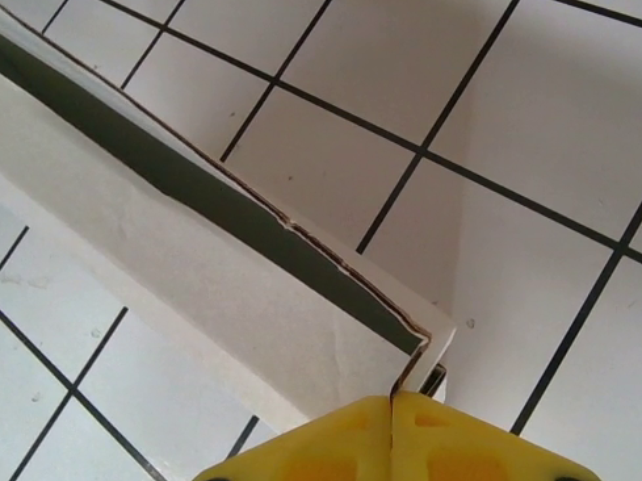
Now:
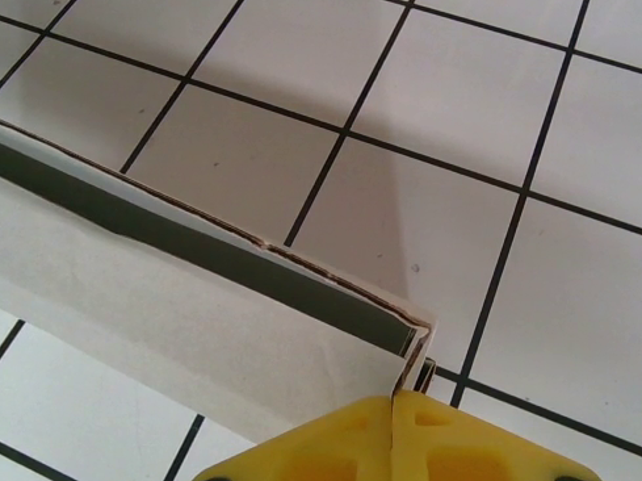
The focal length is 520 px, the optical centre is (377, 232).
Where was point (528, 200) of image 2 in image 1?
[623, 259]
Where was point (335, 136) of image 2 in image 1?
[411, 155]
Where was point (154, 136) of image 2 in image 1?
[241, 141]
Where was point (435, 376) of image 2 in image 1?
hidden
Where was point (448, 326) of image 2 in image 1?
[493, 392]
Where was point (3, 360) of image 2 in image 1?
[110, 342]
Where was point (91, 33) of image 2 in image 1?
[199, 27]
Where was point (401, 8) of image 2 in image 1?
out of view
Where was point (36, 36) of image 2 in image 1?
[156, 31]
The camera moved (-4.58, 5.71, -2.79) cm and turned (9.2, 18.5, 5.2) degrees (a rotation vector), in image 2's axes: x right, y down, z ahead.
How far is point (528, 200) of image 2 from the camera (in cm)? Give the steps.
Same point in image 1: (623, 259)
Lens distortion: small
With the camera's turn undone = (623, 259) rotated by (-9.2, -18.5, -5.2) degrees = (446, 325)
Parallax in y = 325 − 200 = 125 px
Pixels from centre = 325 − 232 = 93 px
Depth = (focal length × move down − pixels from centre × move ahead) ÷ parallax = (520 × 5.71 − 93 × (-2.79)) ÷ 125 = (2969.2 − (-259.47)) ÷ 125 = 3228.67 ÷ 125 = 25.8 cm
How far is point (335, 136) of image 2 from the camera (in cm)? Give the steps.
Same point in image 1: (411, 155)
Lens distortion: small
With the camera's turn undone = (411, 155) rotated by (-9.2, -18.5, -5.2) degrees = (237, 244)
Parallax in y = 244 − 136 = 108 px
Pixels from centre = 244 − 232 = 12 px
Depth = (focal length × move down − pixels from centre × move ahead) ÷ parallax = (520 × 5.71 − 12 × (-2.79)) ÷ 108 = (2969.2 − (-33.48)) ÷ 108 = 3002.68 ÷ 108 = 27.8 cm
